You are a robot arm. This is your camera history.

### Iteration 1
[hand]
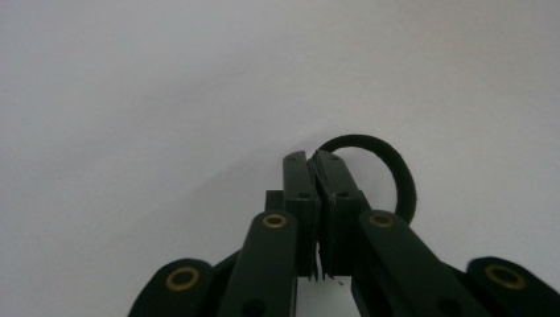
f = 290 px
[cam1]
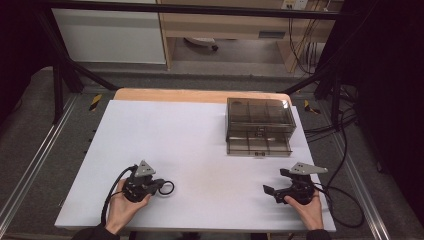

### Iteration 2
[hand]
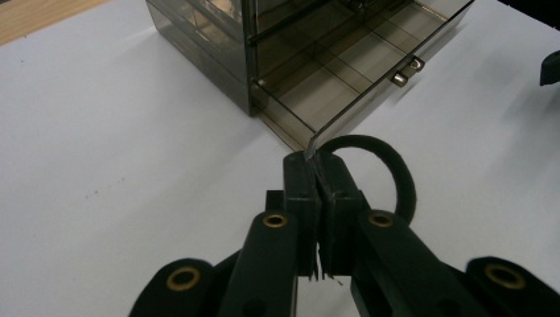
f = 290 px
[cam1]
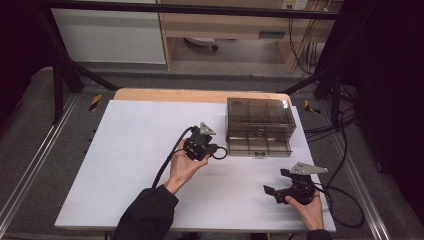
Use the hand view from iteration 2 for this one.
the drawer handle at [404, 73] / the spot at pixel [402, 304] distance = 217 mm.
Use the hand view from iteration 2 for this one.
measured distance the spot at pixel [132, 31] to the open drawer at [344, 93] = 201 mm.
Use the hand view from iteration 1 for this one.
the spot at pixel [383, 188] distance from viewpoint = 126 mm.
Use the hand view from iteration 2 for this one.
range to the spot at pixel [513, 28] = 294 mm.
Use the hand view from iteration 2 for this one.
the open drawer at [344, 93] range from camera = 240 mm.
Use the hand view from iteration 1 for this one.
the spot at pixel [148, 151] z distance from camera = 133 mm.
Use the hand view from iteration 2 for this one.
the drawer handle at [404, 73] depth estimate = 230 mm.
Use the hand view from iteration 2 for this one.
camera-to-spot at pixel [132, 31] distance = 263 mm.
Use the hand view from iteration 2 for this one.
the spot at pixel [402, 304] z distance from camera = 51 mm.
